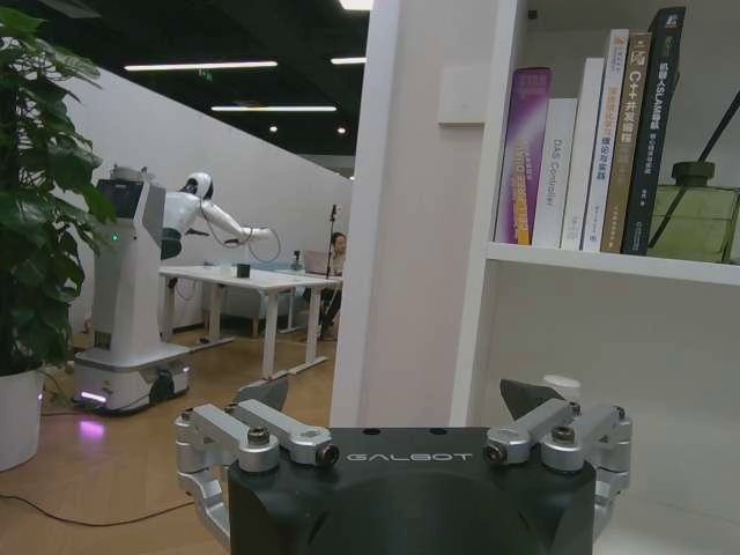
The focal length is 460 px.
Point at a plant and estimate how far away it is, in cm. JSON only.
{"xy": [47, 161], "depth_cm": 168.1}
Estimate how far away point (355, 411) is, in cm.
81.2
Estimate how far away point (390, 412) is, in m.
0.81
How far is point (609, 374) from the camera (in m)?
0.67
